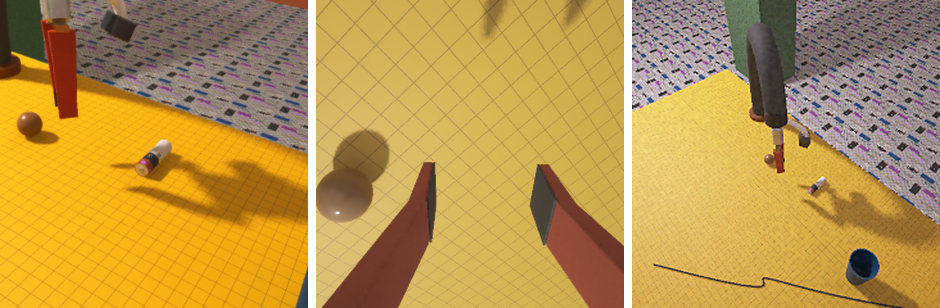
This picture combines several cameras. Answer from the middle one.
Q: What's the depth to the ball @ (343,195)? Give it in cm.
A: 15 centimeters
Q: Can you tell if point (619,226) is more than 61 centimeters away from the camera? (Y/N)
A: N
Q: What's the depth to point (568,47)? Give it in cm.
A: 16 centimeters
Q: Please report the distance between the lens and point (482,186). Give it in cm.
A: 20 centimeters
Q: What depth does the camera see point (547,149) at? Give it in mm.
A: 200 millimeters
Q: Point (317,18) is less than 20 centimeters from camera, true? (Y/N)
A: Y
